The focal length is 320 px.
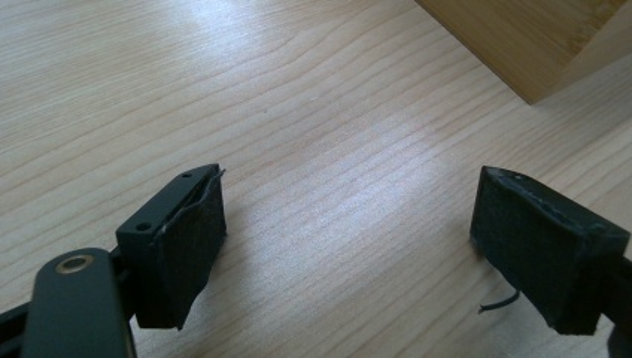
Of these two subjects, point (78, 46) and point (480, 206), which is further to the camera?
point (78, 46)

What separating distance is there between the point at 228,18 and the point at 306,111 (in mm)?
65

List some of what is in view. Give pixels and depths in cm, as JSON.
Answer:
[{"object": "box", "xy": [523, 45], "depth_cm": 11.6}]

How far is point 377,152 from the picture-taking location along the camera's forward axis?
0.115 metres

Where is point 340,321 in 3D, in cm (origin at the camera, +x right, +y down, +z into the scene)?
(0.7, 4.0, 9.0)

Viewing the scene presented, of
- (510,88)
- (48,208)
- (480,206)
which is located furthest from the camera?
(510,88)

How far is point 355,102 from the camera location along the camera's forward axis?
0.125 meters

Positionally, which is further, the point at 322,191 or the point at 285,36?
the point at 285,36

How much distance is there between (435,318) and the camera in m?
0.090

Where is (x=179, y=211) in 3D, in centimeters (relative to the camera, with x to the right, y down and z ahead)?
(-2.8, 0.7, 6.7)

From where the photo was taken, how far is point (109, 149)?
116 mm

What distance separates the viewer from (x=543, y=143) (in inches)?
4.60

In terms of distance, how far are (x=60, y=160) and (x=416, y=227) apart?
4.93 inches

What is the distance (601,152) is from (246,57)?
140mm

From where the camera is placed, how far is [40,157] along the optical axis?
114 mm

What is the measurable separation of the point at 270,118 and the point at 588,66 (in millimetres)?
120

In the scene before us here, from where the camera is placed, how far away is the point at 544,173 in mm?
111

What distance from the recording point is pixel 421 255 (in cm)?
9.8
